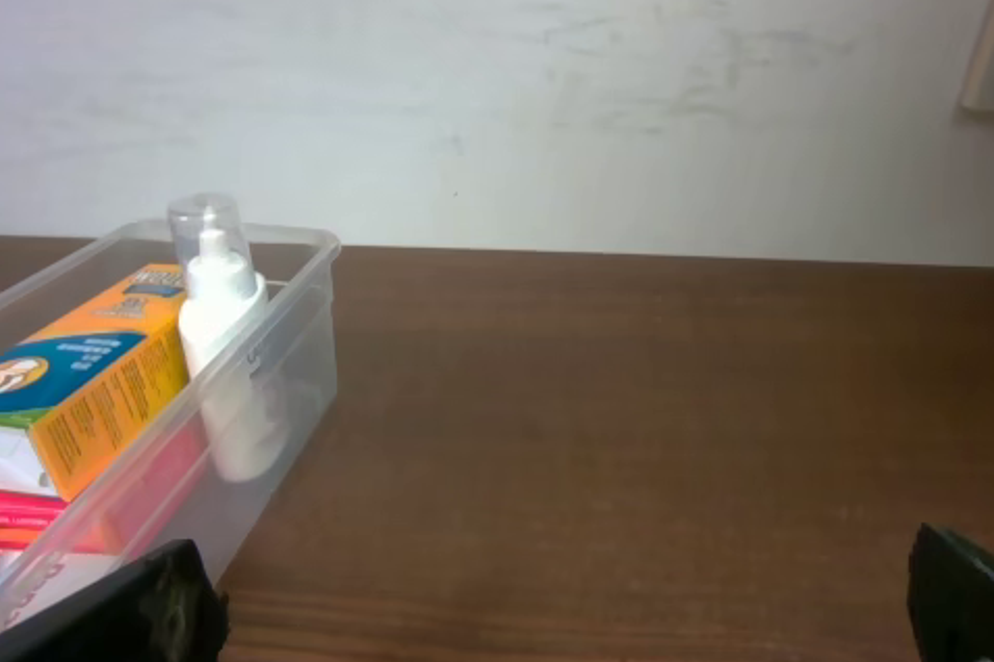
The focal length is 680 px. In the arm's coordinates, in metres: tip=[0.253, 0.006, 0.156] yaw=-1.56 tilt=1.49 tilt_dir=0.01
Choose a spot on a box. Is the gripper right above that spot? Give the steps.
Box: at (30, 425)
Spot straight below the gripper: below the image
Gap right in the image ≈ -0.192 m
Gap up in the image ≈ 0.139 m
Image right, in the arm's axes = (cos(yaw), sin(yaw)) = (cos(-1.56), sin(-1.56)) = (0.011, -1.000)
Image up, in the arm's axes = (-sin(yaw), cos(yaw)) = (1.000, 0.011)
Move = gap right × image right + gap up × image up = -0.192 × (0.011, -1.000) + 0.139 × (1.000, 0.011) = (0.137, 0.194) m
Goal = tip + move = (0.253, 0.006) + (0.137, 0.194) = (0.390, 0.200) m
Distance to move = √(0.137² + 0.194²) = 0.237 m
Lined up (within 0.02 m)? 0.237 ≥ 0.02, so no
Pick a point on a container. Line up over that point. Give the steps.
Container: at (159, 498)
Spot straight below the gripper: below the image
Gap right in the image ≈ -0.134 m
Gap up in the image ≈ 0.116 m
Image right, in the arm's axes = (cos(yaw), sin(yaw)) = (cos(-1.56), sin(-1.56)) = (0.011, -1.000)
Image up, in the arm's axes = (-sin(yaw), cos(yaw)) = (1.000, 0.011)
Move = gap right × image right + gap up × image up = -0.134 × (0.011, -1.000) + 0.116 × (1.000, 0.011) = (0.115, 0.135) m
Goal = tip + move = (0.253, 0.006) + (0.115, 0.135) = (0.368, 0.141) m
Distance to move = √(0.115² + 0.135²) = 0.177 m
Lined up already (within 0.02 m)? 0.177 ≥ 0.02, so no
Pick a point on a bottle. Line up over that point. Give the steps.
Bottle: at (225, 282)
Spot straight below the gripper: below the image
Gap right in the image ≈ -0.143 m
Gap up in the image ≈ 0.219 m
Image right, in the arm's axes = (cos(yaw), sin(yaw)) = (cos(-1.56), sin(-1.56)) = (0.011, -1.000)
Image up, in the arm's axes = (-sin(yaw), cos(yaw)) = (1.000, 0.011)
Move = gap right × image right + gap up × image up = -0.143 × (0.011, -1.000) + 0.219 × (1.000, 0.011) = (0.217, 0.145) m
Goal = tip + move = (0.253, 0.006) + (0.217, 0.145) = (0.470, 0.151) m
Distance to move = √(0.217² + 0.145²) = 0.261 m
Lined up already (within 0.02 m)? 0.261 ≥ 0.02, so no
